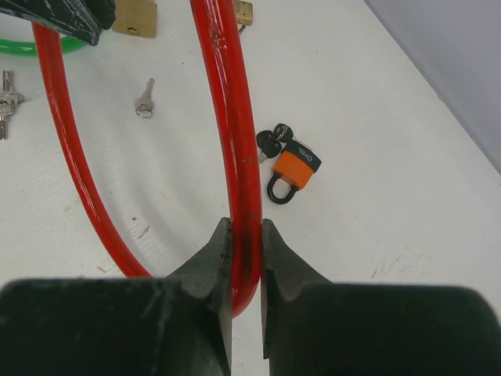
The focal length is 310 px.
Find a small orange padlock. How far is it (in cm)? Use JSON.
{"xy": [298, 164], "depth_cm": 34.4}
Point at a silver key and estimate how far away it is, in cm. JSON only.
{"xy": [143, 105], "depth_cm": 33.1}
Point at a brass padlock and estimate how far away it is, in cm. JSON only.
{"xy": [136, 15], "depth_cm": 34.1}
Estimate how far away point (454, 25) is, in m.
0.42
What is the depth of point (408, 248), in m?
0.38
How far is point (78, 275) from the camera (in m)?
0.27
